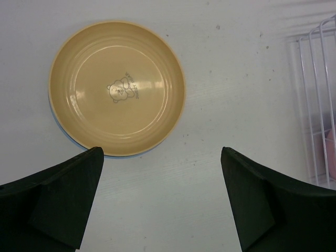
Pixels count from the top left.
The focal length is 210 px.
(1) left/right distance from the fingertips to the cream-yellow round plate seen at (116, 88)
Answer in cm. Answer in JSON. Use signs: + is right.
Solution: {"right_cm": -7.9}
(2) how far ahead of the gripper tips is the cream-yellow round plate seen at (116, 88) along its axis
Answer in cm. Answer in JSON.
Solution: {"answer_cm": 17.8}
